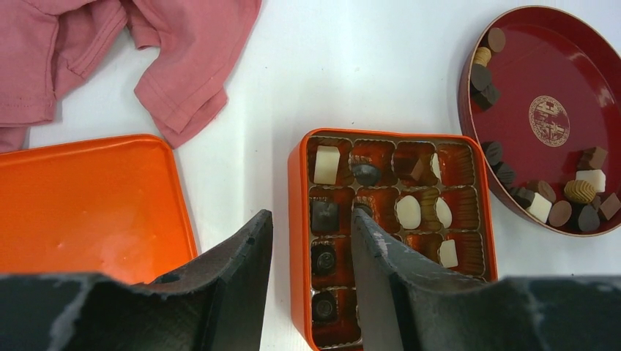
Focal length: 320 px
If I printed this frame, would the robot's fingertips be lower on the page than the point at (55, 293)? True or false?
false
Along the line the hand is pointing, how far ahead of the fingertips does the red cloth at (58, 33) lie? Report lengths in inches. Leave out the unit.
7.2
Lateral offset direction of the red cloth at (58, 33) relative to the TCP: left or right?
left
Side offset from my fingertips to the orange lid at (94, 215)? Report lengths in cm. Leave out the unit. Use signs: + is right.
-17.8
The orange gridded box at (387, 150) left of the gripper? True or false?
false
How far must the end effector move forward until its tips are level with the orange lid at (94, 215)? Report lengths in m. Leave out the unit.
0.059
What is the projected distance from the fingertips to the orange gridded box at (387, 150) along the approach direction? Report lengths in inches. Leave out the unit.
5.2
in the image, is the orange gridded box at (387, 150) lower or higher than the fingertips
higher
